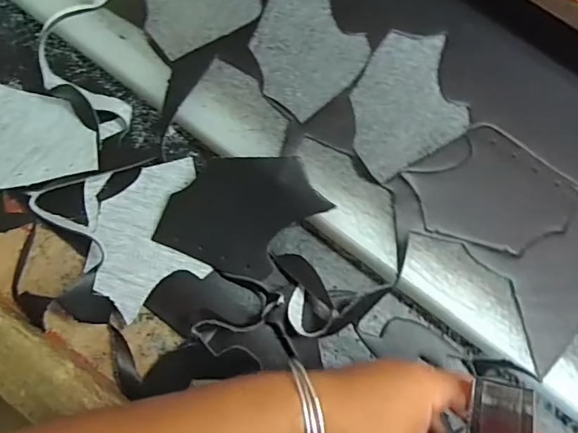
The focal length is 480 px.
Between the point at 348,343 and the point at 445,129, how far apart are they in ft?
0.65

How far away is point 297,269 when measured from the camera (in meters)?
0.41

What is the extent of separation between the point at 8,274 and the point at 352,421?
0.893 ft

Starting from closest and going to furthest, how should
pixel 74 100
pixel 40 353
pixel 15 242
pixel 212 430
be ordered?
1. pixel 212 430
2. pixel 40 353
3. pixel 15 242
4. pixel 74 100

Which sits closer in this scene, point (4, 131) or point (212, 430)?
point (212, 430)

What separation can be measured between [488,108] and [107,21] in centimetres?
33.9

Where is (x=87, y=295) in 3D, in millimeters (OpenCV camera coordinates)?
(-146, 58, 341)

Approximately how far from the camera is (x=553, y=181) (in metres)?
0.42

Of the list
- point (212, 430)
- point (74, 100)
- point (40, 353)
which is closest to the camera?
point (212, 430)

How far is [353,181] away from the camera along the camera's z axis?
399mm

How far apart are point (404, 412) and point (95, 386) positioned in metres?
0.20

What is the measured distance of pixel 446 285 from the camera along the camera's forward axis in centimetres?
39.1

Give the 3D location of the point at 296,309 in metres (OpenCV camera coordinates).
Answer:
(0.005, 0.075, 0.394)

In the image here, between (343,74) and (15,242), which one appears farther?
(343,74)

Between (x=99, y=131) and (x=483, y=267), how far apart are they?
1.111 feet

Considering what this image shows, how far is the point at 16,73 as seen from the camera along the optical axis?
1.365 feet

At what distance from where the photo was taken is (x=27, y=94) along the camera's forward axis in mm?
409

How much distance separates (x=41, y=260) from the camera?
0.36 metres

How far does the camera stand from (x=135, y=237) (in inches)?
15.41

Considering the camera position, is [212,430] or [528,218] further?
[528,218]

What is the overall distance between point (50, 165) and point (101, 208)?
5.4 cm

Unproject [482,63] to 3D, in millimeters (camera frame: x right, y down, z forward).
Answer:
(168, -135, 430)

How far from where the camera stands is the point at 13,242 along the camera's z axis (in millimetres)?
361
